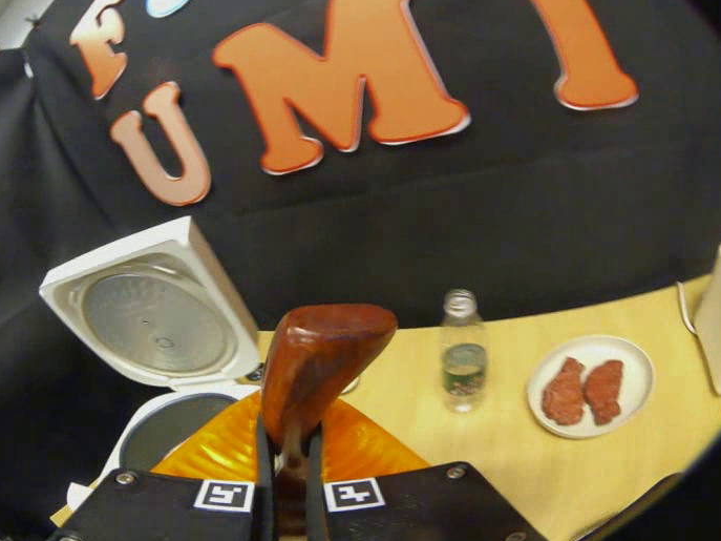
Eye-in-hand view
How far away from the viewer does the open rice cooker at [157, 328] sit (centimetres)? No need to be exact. 32 centimetres
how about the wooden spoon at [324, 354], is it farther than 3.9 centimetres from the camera Yes
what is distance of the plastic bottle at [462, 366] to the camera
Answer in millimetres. 379 millimetres
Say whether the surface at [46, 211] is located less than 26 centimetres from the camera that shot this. No
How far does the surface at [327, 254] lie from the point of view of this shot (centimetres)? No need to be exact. 63 centimetres
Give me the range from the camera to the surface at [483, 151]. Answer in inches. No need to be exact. 18 inches
